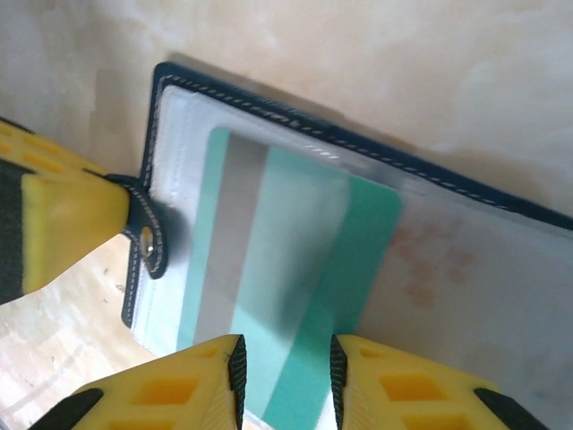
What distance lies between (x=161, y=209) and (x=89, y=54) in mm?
61

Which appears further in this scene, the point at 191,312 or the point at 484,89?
the point at 191,312

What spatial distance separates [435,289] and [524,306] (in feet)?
0.064

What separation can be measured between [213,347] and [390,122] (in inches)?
2.66

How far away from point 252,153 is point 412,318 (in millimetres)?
60

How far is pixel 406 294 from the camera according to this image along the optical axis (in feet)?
0.289

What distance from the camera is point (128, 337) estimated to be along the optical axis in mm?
152

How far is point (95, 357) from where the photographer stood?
0.167 metres

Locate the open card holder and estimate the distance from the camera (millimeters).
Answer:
(466,269), 83 millimeters

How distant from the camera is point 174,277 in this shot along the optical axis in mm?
120

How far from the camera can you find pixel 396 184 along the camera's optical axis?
8.2cm

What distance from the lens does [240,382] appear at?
86mm

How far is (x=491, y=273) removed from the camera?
0.081 m

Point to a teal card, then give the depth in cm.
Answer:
(286, 287), 9.9 cm

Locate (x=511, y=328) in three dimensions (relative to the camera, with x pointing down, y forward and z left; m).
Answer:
(0.026, 0.082, -0.053)

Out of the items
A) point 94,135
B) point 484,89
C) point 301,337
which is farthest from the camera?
point 94,135

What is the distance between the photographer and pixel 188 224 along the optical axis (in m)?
0.110

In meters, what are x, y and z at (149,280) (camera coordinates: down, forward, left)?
(0.023, 0.129, 0.050)

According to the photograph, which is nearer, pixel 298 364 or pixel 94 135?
pixel 298 364
